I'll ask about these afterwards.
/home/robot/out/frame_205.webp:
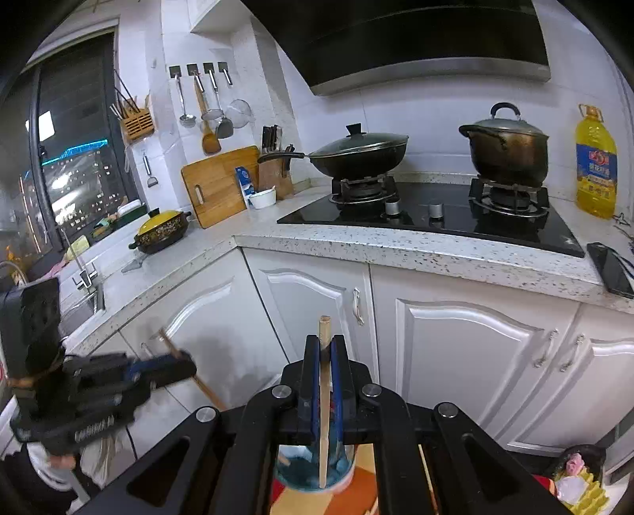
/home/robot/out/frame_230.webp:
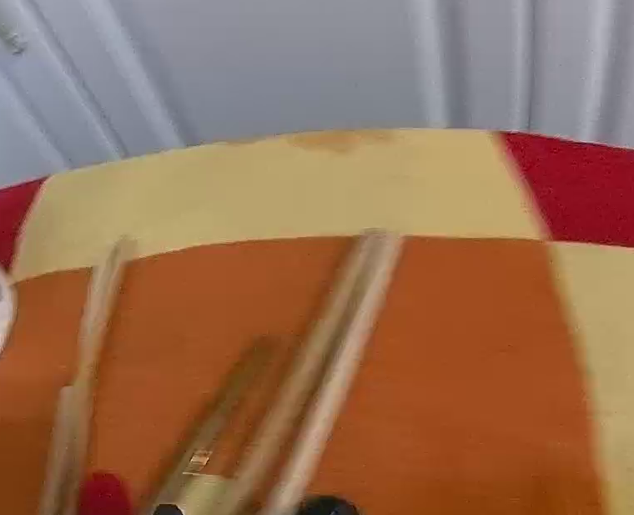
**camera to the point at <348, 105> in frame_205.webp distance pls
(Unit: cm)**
80.8 centimeters.

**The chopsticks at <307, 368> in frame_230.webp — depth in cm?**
Roughly 17.0 centimeters.

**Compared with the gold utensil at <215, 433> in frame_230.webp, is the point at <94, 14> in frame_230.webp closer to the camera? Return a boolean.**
false

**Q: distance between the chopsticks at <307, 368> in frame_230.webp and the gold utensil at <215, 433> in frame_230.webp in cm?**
They're about 3.9 centimeters apart.

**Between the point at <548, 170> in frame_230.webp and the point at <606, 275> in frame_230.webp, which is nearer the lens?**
the point at <606, 275> in frame_230.webp

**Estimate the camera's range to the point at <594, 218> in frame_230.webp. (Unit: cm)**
About 19.8 centimeters from the camera.

